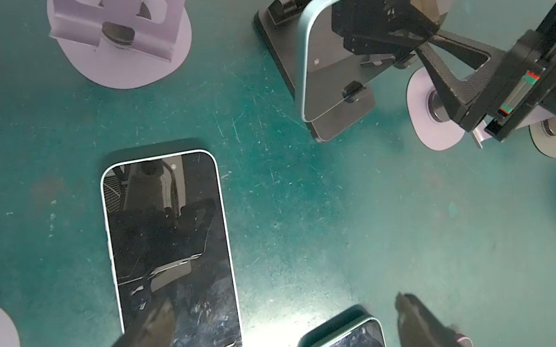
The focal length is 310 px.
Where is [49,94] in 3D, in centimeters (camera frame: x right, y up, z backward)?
(-14.0, 4.6, -19.2)

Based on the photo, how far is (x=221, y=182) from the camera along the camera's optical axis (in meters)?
0.233

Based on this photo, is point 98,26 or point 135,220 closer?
point 98,26

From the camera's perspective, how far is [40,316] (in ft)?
0.632

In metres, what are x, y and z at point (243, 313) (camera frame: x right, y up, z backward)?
(-0.025, -0.093, -0.239)

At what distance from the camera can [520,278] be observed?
365 millimetres

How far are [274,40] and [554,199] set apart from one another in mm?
406

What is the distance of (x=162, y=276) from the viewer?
21.3 centimetres

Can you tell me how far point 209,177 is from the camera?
0.222m

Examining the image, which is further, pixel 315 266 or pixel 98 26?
pixel 315 266

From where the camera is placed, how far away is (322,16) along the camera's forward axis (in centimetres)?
13.5

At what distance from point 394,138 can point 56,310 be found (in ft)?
0.926

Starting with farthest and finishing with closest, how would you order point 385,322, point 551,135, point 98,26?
1. point 551,135
2. point 385,322
3. point 98,26

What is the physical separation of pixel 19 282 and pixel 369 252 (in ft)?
0.807

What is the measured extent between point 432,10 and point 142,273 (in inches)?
9.84

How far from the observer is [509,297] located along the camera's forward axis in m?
0.356

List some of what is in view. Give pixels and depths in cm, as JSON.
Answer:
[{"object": "black phone stand", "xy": [277, 30], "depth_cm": 24.4}, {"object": "light-blue phone", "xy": [318, 62], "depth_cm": 15.5}]

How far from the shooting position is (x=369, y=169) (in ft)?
0.936
